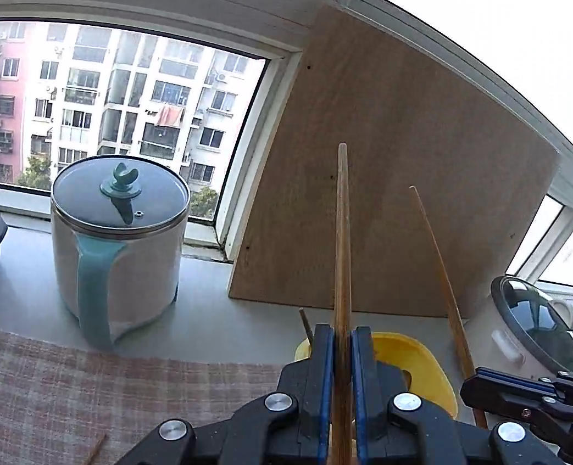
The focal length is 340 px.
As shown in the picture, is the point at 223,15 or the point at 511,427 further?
the point at 223,15

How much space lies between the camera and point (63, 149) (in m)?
0.449

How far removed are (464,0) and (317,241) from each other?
0.488 metres

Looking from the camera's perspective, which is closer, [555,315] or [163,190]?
[163,190]

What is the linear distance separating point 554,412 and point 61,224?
0.400 metres

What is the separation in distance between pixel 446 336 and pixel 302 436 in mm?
602

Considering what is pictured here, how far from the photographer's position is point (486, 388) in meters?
0.138

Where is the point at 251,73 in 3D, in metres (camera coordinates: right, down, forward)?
(-0.056, -0.229, 0.453)

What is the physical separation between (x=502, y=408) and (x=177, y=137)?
51.2 centimetres

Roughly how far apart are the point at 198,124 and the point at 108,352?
33.9 cm

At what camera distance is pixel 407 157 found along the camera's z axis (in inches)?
17.51

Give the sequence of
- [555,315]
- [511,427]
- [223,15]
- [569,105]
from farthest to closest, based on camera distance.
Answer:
[569,105]
[555,315]
[223,15]
[511,427]

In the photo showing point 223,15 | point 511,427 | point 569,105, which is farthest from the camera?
point 569,105

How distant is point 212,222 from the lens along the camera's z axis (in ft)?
1.884

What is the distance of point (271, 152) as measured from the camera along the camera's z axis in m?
0.405

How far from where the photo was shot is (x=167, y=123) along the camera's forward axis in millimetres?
473

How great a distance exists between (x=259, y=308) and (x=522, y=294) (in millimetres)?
469

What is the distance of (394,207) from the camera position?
47.7 centimetres

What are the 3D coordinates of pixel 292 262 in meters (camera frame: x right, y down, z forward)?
(0.008, 0.042, 0.480)

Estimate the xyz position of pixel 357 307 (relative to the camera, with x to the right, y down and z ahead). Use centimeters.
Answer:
(11.8, 12.6, 54.9)

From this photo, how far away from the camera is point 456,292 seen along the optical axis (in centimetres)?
59.4

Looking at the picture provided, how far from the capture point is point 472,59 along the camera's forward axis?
46.9cm

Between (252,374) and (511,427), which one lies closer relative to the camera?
(511,427)
